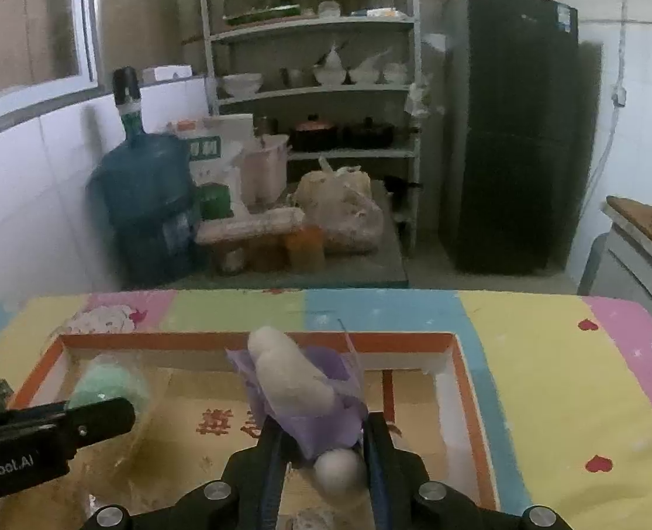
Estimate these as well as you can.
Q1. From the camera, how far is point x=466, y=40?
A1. 1.277 metres

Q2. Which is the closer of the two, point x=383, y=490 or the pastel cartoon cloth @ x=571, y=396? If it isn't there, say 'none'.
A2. point x=383, y=490

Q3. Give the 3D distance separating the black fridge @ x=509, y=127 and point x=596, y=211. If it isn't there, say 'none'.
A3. 0.632 metres

